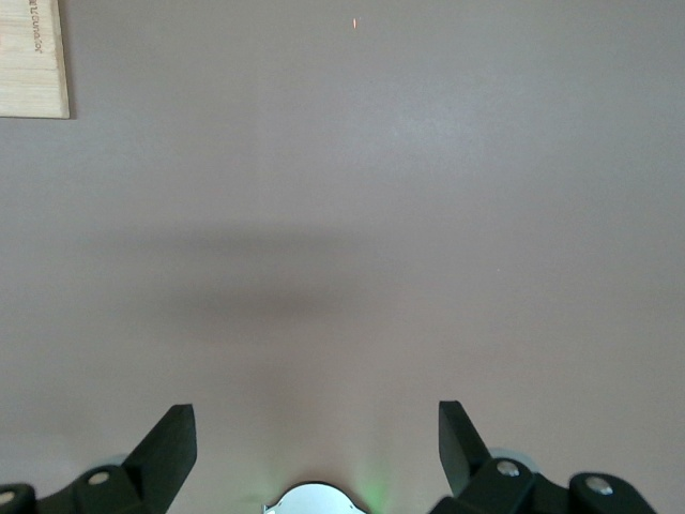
- Depth to the point at [121, 446], please.
1: 71.7 cm
2: 135.4 cm
- 1
- Need to know the nearer one: the point at [466, 442] or the cutting board at [33, 59].
1: the cutting board at [33, 59]
2: the point at [466, 442]
- 2
- Give an estimate of the distance between the point at [466, 442] and the cutting board at [33, 59].
1: 47.7 cm
2: 30.6 cm
3: 74.1 cm
4: 19.7 cm
- 3
- Quick check: how far is the point at [198, 405] from the point at [611, 31]?
1: 179.4 cm
2: 384.3 cm
3: 83.7 cm
- 3
- In this picture, how far from the camera is the point at [307, 310]?
1: 103.5 cm
2: 65.5 cm
- 2
- Estimate the camera's range to the point at [611, 31].
1: 27.2 cm
2: 55.9 cm
3: 6.5 cm
4: 13.3 cm
- 2
